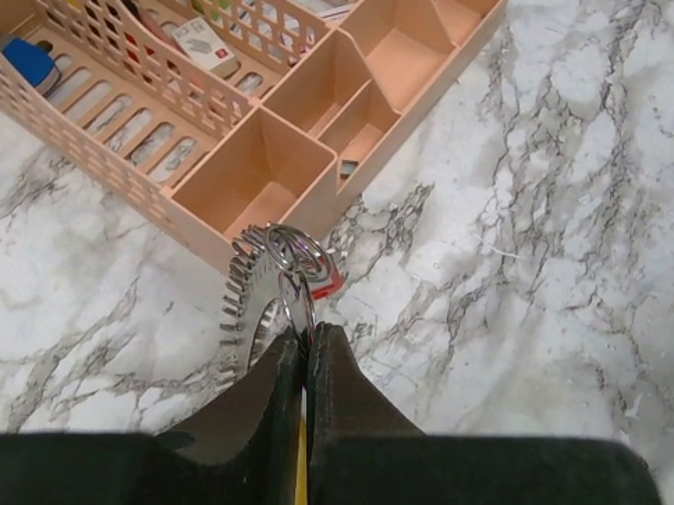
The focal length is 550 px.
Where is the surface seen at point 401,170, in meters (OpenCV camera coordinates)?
(0.050, -0.064, 0.427)

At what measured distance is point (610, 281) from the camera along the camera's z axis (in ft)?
1.28

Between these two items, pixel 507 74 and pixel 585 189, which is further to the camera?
pixel 507 74

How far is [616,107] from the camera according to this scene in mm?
452

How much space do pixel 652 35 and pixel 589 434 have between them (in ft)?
1.17

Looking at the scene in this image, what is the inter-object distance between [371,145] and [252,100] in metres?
0.11

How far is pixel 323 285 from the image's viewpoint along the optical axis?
0.544ft

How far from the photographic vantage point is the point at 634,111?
451mm

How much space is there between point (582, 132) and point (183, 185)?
31.9cm

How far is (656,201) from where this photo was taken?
16.48 inches

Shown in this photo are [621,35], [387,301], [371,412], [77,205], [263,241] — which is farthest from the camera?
[621,35]

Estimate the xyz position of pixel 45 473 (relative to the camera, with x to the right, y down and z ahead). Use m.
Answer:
(-0.017, 0.013, 0.031)

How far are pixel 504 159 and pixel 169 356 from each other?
0.29 metres

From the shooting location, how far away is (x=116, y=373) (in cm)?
36.3

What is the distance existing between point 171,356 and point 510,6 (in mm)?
417

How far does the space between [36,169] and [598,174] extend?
438 mm

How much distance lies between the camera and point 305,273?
6.29 inches

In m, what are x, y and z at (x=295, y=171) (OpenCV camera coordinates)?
(-0.028, -0.055, 0.377)

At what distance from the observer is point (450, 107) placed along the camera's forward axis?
1.479ft

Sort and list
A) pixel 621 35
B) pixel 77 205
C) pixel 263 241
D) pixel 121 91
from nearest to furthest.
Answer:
1. pixel 263 241
2. pixel 77 205
3. pixel 121 91
4. pixel 621 35

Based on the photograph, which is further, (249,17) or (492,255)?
(249,17)

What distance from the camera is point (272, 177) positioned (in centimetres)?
40.9

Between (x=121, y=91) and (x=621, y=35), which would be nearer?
(x=121, y=91)
